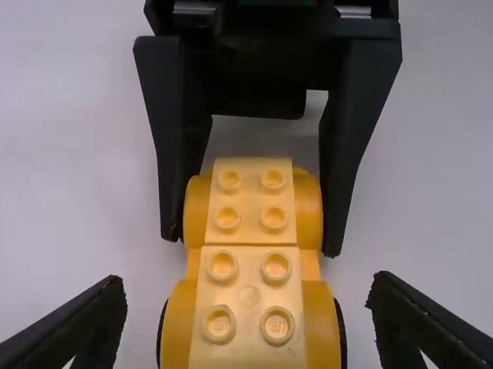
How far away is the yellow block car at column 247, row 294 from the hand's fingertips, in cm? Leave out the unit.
0.2
